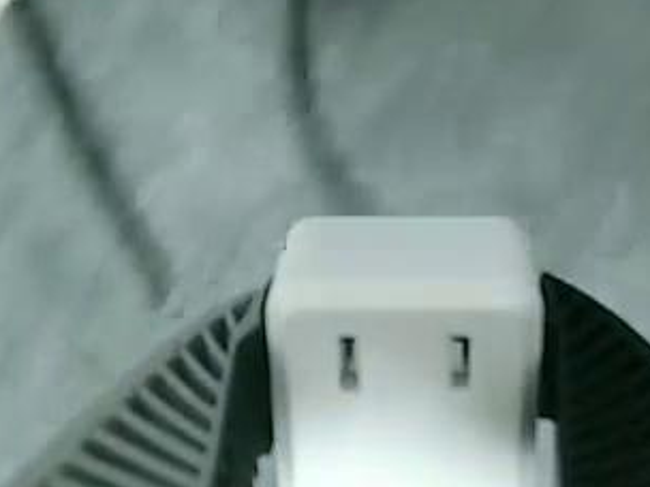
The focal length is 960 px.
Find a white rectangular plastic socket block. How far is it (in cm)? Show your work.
Pixel: (403, 319)
Opposite edges: (276, 432), (533, 432)
Size in the image = 533 - 276 = 257 px
True size ≈ 3.0 cm
Distance from the camera = focal length × true size / size in the image = 960 × 3.0 / 257 = 11.2 cm
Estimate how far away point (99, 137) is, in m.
0.234
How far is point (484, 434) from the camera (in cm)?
11.3
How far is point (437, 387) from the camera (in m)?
0.111
